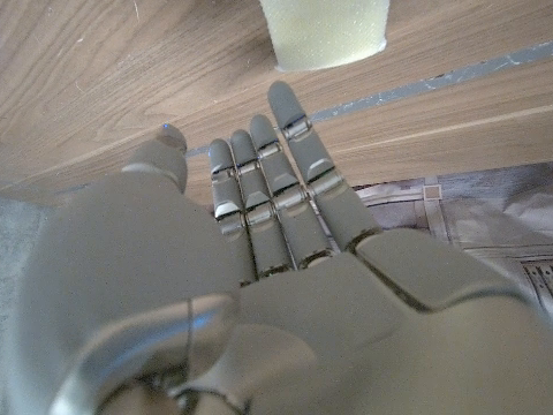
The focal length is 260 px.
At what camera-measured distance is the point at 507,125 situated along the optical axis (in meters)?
0.317

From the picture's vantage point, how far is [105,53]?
209mm

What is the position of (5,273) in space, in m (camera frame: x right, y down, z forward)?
(-0.814, 0.183, 0.699)

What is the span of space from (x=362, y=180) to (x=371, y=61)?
0.295 metres

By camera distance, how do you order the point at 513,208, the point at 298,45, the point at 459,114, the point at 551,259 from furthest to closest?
the point at 513,208, the point at 551,259, the point at 459,114, the point at 298,45

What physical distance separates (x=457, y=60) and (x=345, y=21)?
0.405ft

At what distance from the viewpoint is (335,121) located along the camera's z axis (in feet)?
1.017

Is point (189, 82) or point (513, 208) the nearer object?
point (189, 82)

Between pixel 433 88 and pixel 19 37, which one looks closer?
pixel 19 37

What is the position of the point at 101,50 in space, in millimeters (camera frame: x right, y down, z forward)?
(-147, -121, 206)

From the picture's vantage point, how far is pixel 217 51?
0.210m

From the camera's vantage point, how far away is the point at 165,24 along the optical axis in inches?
7.31

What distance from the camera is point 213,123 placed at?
0.315m

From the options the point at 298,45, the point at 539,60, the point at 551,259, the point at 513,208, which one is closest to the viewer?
the point at 298,45

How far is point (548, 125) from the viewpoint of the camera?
0.317 metres

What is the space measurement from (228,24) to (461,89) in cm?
22.0

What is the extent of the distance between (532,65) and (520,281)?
0.281 m

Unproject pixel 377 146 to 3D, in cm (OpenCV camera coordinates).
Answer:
(13.8, -7.6, 37.0)

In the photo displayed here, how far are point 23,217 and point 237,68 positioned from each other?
3.073 feet

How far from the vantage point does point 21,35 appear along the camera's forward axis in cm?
19.0

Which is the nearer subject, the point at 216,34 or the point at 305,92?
the point at 216,34

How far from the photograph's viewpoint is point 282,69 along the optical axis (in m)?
0.211

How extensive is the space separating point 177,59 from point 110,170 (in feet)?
1.147
